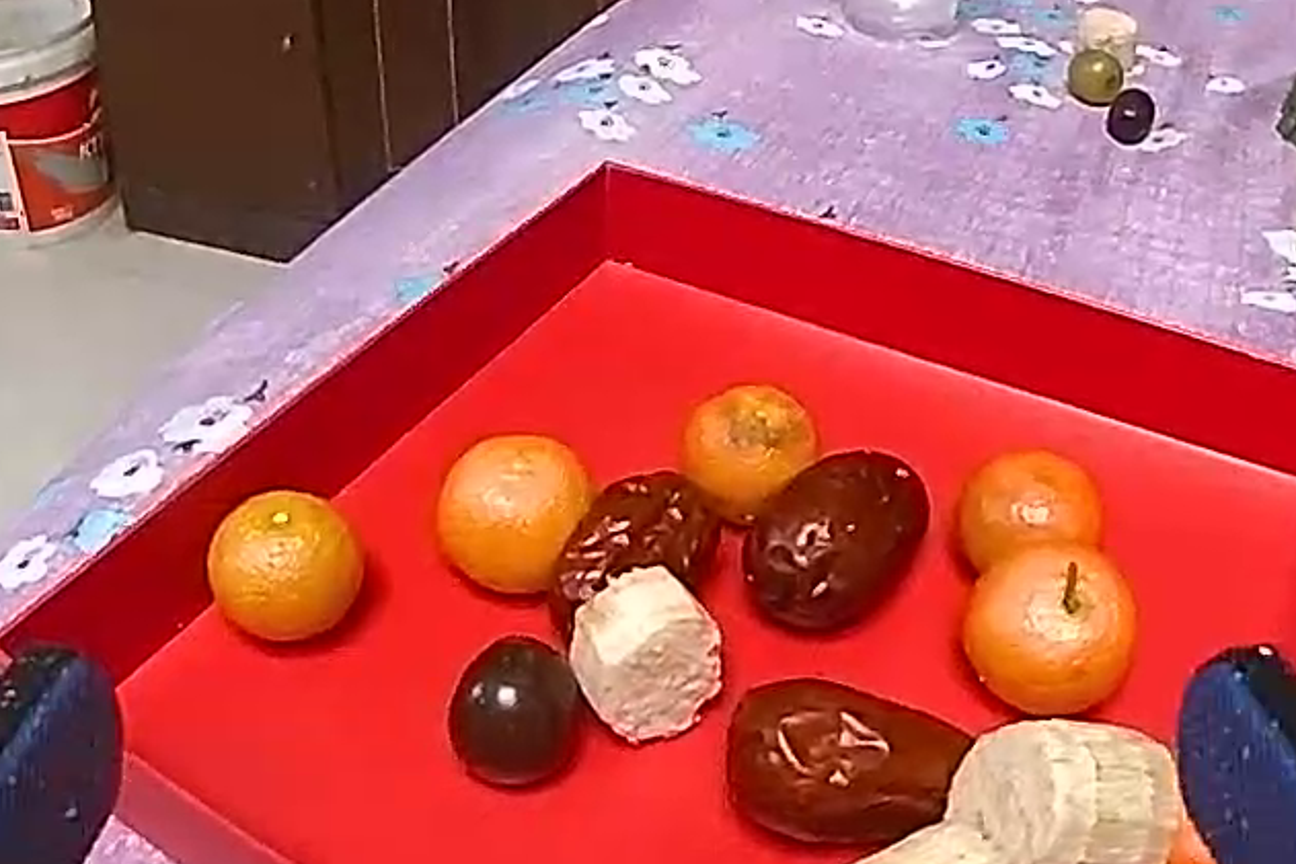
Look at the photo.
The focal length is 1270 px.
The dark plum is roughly 26 mm across.
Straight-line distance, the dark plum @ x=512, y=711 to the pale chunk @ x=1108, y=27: 440 mm.
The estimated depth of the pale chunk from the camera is 542 mm.
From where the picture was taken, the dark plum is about 225 mm away.
